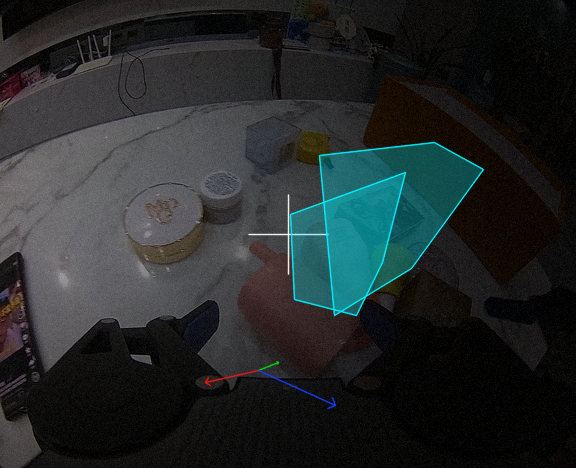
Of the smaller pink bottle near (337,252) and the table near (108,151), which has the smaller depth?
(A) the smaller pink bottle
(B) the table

(A) the smaller pink bottle

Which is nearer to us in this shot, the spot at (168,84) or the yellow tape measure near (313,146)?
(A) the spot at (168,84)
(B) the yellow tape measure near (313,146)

(B) the yellow tape measure near (313,146)

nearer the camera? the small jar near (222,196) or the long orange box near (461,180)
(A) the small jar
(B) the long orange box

(A) the small jar

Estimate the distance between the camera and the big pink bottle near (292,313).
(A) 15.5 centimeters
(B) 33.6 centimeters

(A) 15.5 centimeters

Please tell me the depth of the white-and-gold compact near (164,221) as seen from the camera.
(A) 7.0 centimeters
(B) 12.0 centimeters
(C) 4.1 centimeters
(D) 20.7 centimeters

(D) 20.7 centimeters

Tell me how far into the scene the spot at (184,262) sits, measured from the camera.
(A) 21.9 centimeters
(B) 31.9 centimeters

(A) 21.9 centimeters

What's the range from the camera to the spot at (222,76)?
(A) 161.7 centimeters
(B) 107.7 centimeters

(B) 107.7 centimeters

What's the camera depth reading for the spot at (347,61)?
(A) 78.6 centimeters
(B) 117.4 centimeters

(B) 117.4 centimeters

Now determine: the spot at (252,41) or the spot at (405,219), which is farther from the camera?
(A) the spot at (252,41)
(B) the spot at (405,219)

(A) the spot at (252,41)

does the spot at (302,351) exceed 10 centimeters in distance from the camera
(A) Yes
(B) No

(A) Yes

